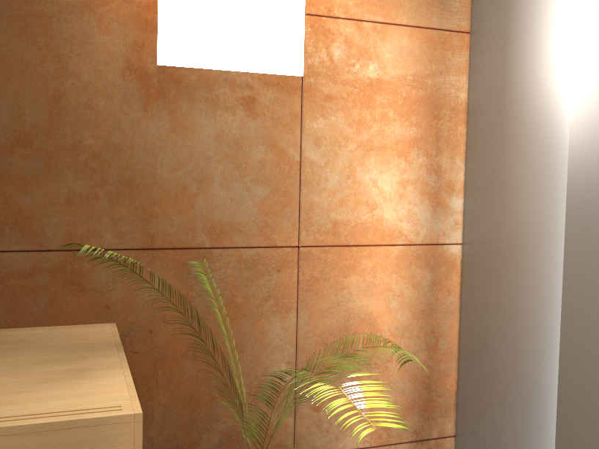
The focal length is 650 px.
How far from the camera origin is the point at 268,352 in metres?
2.73

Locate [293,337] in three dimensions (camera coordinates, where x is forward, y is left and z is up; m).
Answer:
(2.77, 0.02, -0.48)

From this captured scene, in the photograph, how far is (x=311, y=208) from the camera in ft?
9.02

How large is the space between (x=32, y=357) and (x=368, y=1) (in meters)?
1.93

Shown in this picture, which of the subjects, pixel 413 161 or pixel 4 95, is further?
pixel 413 161

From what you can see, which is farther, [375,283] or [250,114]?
[375,283]

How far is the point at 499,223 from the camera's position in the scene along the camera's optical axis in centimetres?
274

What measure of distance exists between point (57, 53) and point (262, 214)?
3.24ft

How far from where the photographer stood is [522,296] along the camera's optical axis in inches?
103

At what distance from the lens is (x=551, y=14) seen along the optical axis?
2.44 meters

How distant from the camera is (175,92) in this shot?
2525mm

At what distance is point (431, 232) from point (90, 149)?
152 centimetres

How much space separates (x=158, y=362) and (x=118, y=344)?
1.35 feet

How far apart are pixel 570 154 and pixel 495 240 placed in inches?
26.9

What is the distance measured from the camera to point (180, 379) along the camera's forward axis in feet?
8.58

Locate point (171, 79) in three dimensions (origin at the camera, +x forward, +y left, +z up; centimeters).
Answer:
(252, 50, 57)

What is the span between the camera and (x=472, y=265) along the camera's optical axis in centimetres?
293

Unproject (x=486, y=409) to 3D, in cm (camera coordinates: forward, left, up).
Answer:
(284, -82, -81)

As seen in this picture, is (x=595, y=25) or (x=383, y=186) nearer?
(x=595, y=25)

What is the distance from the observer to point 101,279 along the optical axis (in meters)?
2.49

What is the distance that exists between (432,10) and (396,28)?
20 cm

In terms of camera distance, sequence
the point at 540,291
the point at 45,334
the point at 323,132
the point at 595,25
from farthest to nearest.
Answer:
the point at 323,132, the point at 540,291, the point at 45,334, the point at 595,25

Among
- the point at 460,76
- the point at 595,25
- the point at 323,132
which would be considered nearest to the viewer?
the point at 595,25
